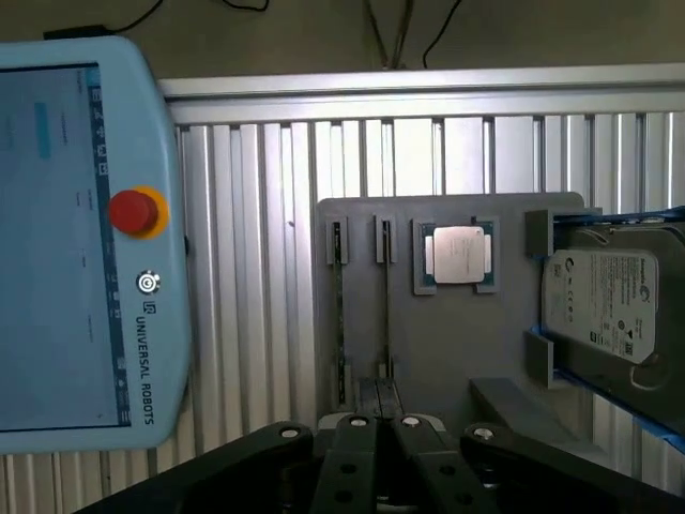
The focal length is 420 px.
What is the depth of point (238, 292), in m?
0.34
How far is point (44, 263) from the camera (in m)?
0.30
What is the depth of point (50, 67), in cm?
28.9
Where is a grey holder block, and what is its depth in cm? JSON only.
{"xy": [538, 220], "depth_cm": 30.1}
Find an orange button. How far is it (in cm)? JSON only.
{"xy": [134, 213], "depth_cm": 27.3}
